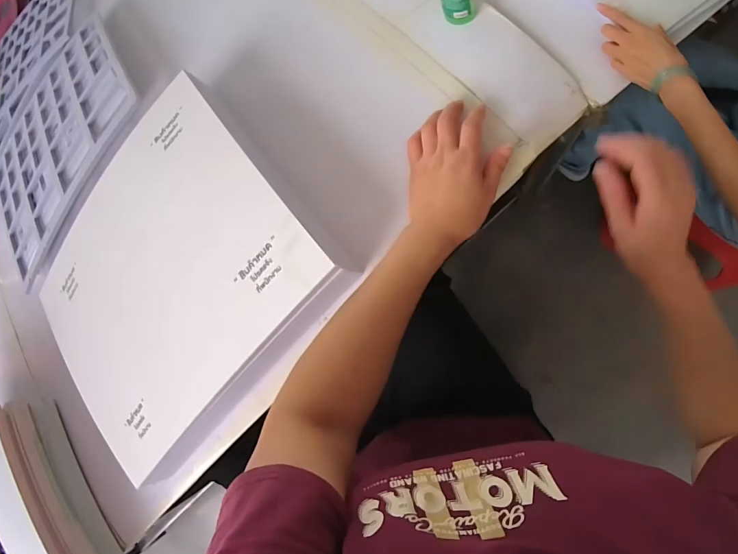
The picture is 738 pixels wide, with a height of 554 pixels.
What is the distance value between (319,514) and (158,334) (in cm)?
31.8

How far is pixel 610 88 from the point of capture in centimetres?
40.3

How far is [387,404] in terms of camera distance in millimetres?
528

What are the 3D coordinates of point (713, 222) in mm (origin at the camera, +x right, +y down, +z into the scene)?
(576, -97, 537)

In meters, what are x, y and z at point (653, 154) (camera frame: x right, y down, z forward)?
(0.206, -0.093, 0.252)

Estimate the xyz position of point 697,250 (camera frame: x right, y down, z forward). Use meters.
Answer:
(0.795, -0.068, 0.805)

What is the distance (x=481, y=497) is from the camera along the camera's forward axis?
0.248 meters

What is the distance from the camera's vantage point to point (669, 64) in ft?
1.030

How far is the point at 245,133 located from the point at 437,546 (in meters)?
0.492

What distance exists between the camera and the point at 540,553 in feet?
0.592

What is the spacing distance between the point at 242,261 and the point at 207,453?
0.963 ft

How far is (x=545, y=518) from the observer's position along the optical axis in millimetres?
212

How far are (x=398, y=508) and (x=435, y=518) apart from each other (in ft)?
0.081

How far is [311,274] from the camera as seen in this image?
0.391 m

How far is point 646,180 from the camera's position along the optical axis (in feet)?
0.839

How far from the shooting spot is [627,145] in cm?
25.9
